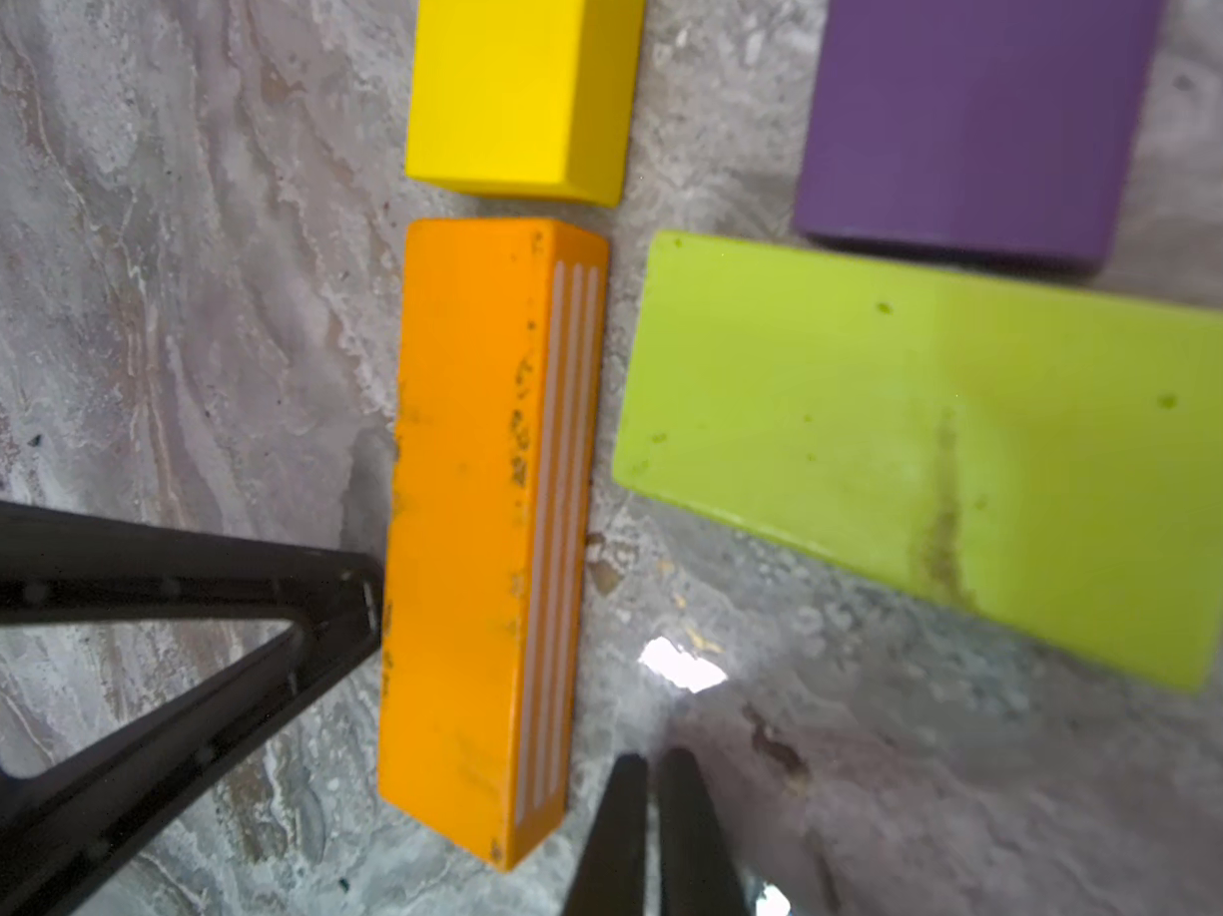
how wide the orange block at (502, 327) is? The orange block at (502, 327) is approximately 31 mm in width.
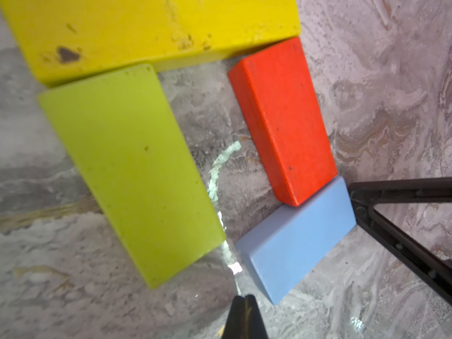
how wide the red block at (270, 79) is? The red block at (270, 79) is approximately 31 mm in width.
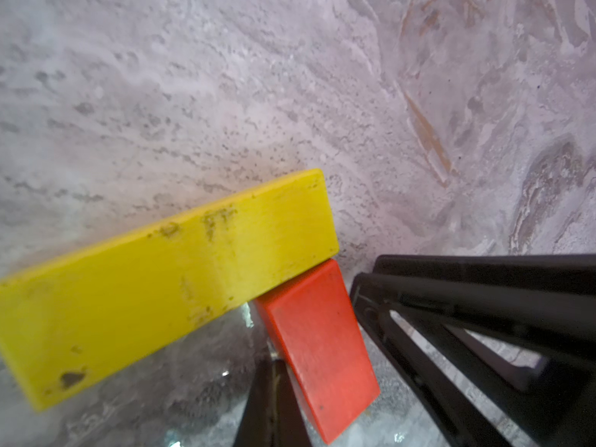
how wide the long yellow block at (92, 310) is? The long yellow block at (92, 310) is approximately 29 mm in width.
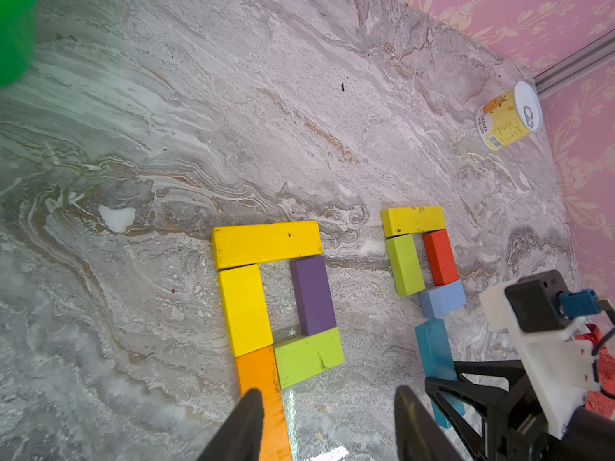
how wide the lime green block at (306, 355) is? The lime green block at (306, 355) is approximately 32 mm in width.
